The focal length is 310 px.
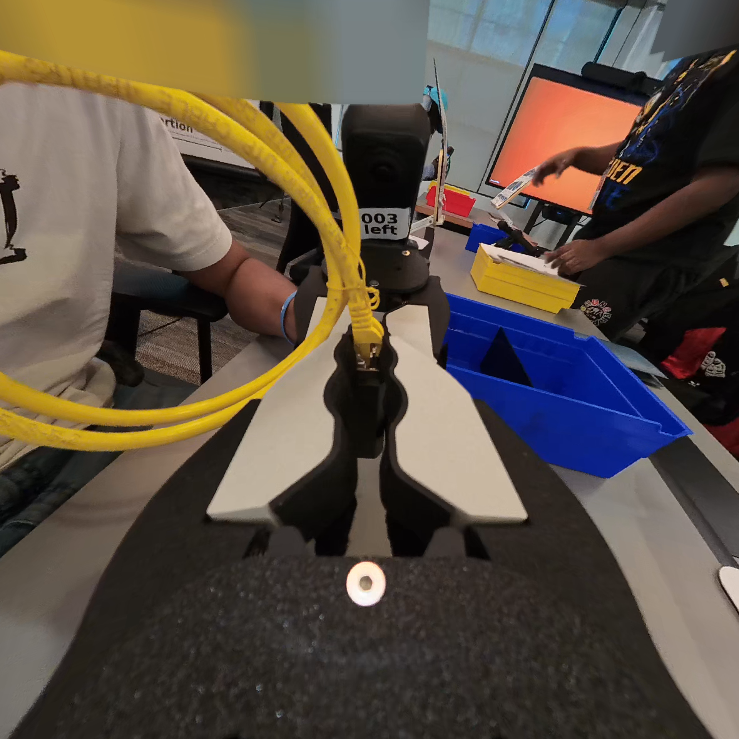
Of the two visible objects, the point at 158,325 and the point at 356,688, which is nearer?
the point at 356,688

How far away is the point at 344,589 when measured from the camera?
0.049 metres

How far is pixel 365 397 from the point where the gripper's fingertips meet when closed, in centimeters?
2.4

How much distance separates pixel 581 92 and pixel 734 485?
3.838 meters

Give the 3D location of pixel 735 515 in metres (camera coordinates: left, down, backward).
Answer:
(-0.459, 0.183, -0.388)

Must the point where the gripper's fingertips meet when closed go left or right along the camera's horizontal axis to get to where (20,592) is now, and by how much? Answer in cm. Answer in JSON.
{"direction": "left", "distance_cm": 20.1}

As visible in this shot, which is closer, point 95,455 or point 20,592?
point 20,592

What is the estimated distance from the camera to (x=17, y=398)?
0.288 feet

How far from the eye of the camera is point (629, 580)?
0.283 metres

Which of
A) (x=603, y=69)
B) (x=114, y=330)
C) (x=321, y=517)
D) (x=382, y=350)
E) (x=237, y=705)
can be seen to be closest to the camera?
(x=237, y=705)

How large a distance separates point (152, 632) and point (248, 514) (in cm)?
2.1

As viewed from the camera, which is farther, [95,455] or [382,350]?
[95,455]

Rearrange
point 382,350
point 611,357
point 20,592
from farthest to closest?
1. point 611,357
2. point 20,592
3. point 382,350

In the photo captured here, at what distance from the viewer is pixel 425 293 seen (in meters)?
0.201

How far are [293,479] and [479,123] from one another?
5545mm

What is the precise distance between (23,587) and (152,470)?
89 millimetres

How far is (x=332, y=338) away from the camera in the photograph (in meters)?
0.122

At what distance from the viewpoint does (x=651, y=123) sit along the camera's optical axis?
88.7 cm

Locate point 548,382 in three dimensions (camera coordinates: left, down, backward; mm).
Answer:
(-303, 21, -525)

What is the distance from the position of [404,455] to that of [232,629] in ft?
0.148

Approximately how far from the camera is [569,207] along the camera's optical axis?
3.223 m

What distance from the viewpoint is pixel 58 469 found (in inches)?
11.81

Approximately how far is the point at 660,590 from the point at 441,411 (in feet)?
1.189

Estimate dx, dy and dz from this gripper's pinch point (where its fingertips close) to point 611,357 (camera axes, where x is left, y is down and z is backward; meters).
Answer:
(-0.341, -0.006, -0.293)

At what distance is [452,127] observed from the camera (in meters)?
4.284

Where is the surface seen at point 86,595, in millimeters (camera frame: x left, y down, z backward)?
(169, 135, -185)

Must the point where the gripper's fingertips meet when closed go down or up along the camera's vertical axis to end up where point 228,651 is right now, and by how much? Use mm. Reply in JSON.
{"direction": "down", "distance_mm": 49}
